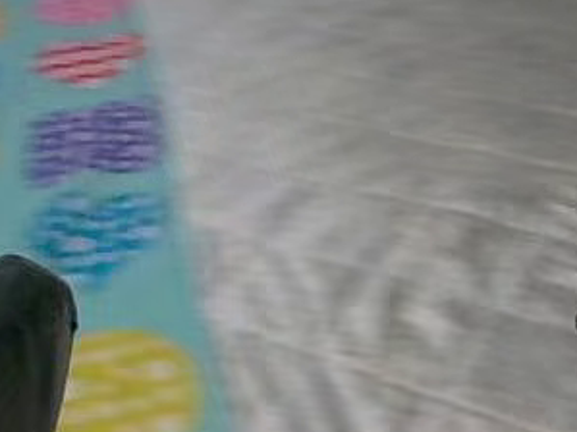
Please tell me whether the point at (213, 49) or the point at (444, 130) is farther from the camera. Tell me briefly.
The point at (213, 49).
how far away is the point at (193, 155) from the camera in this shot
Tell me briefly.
Maybe 76.3 centimetres.
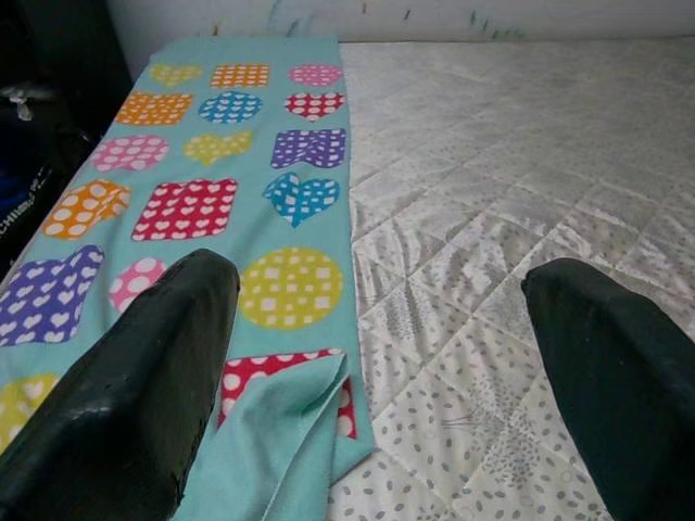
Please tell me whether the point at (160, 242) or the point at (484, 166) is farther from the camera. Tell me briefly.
The point at (484, 166).
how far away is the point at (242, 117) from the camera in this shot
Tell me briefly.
Maybe 87.8 centimetres.
